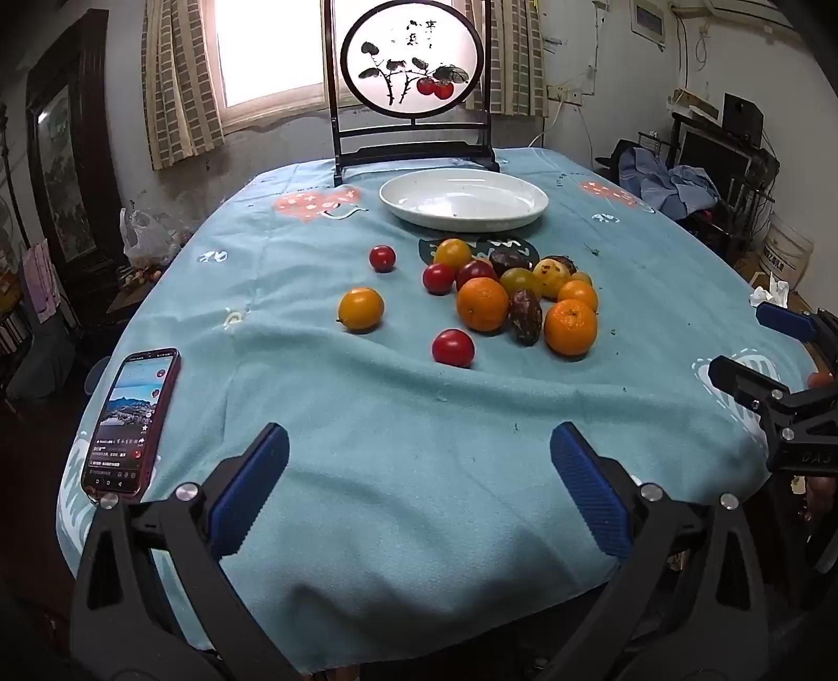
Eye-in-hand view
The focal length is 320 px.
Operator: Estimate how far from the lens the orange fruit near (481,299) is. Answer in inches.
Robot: 9.8 in
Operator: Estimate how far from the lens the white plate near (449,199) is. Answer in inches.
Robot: 19.3 in
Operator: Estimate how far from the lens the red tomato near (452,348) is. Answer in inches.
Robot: 9.0 in
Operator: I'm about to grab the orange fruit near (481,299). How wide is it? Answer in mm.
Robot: 43 mm
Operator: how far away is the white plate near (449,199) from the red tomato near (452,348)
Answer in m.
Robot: 0.346 m
